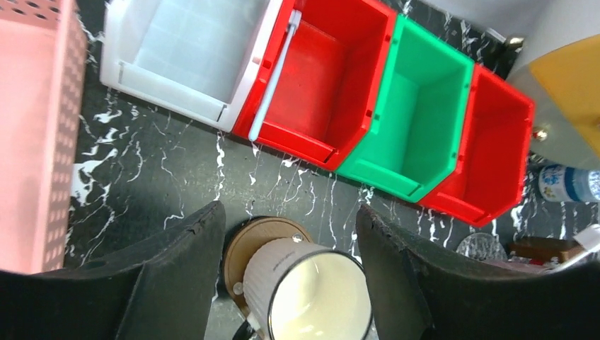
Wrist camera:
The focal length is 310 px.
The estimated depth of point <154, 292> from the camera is 7 centimeters.
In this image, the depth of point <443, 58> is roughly 36 centimeters.
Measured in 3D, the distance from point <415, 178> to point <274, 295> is 25 centimeters.
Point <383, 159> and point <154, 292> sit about 36 centimeters from each other.
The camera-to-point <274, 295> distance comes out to 21 centimeters.
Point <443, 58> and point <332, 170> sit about 19 centimeters from each other.
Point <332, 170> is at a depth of 34 centimeters.
